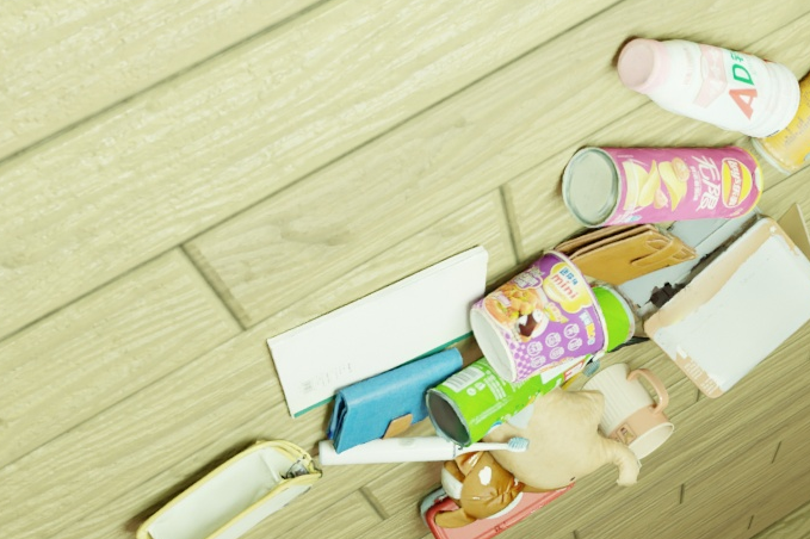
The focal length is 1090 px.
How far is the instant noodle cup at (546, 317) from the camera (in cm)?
104.2
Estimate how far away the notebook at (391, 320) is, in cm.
101.5
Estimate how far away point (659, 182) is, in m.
0.977
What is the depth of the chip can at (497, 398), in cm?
112.1
